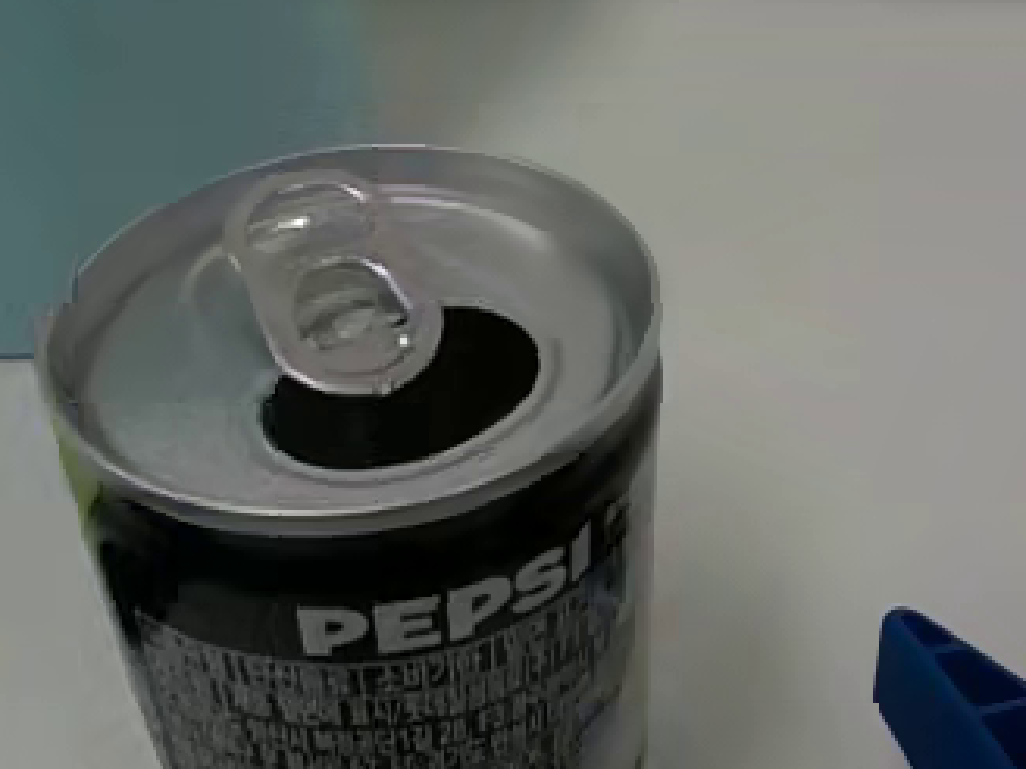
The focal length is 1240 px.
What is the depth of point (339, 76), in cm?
29.2
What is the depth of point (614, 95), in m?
0.357
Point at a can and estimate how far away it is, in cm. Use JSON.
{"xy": [367, 523], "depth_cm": 8.9}
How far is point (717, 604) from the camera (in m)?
0.204
